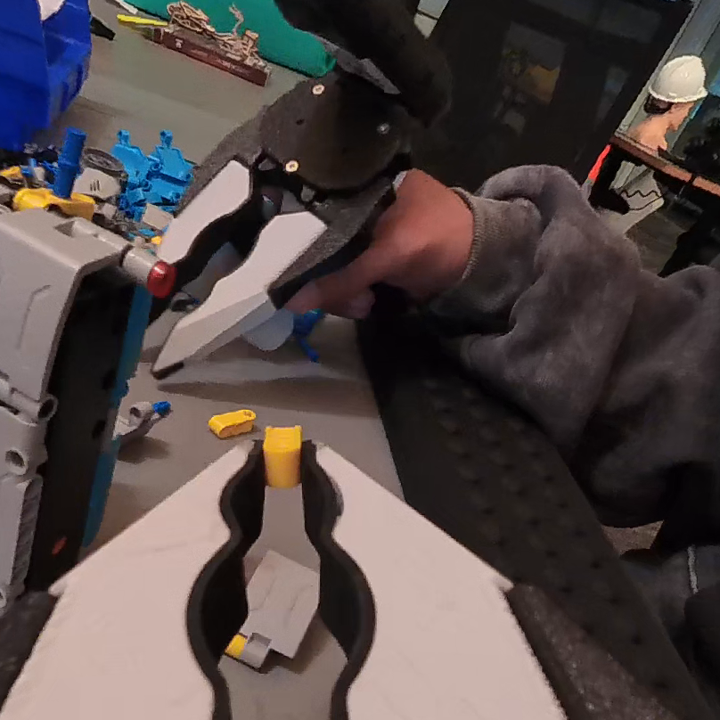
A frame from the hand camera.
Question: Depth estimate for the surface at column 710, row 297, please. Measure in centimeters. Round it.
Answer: ~45 cm

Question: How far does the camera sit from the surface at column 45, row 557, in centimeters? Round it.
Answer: ~20 cm

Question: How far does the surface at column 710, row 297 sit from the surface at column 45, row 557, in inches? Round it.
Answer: ~16 in

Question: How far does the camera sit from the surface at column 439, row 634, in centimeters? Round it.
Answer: ~8 cm

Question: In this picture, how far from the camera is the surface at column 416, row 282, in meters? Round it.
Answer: ~0.42 m

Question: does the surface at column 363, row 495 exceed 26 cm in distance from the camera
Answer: no

